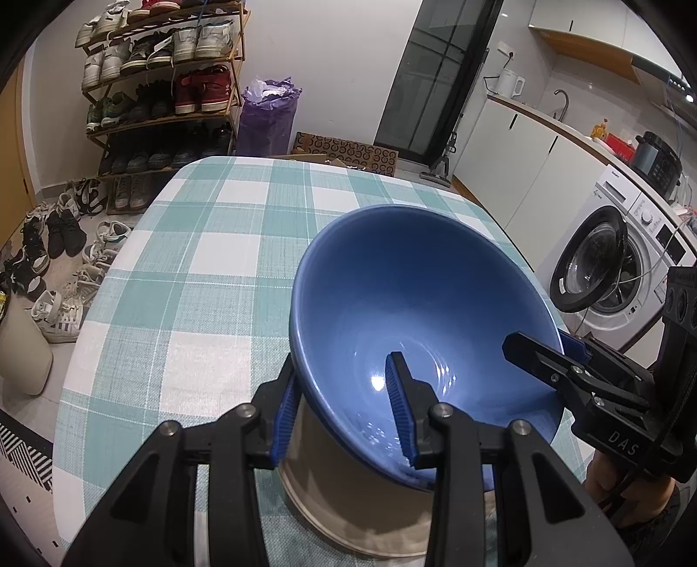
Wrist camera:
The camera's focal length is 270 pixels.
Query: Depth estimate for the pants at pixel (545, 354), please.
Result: Not in view.
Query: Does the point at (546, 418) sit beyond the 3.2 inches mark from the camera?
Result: Yes.
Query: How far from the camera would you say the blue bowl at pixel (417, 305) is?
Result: 7.7 inches.
